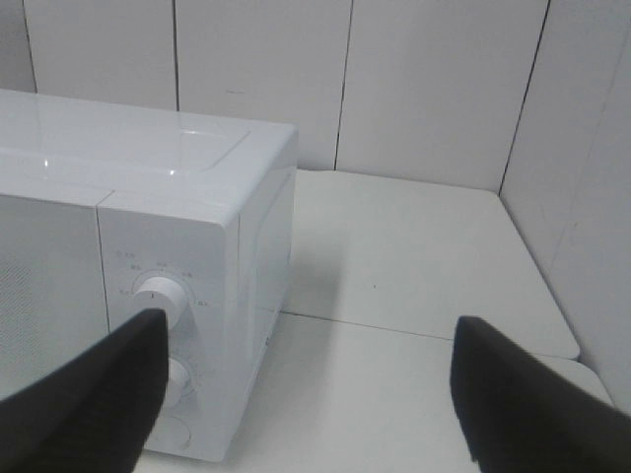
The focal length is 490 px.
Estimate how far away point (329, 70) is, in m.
0.989
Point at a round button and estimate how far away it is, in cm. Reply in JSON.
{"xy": [159, 293], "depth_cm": 35.2}
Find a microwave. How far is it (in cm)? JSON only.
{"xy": [136, 209], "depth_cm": 34.8}
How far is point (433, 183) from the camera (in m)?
1.096
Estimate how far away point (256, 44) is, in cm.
98.1
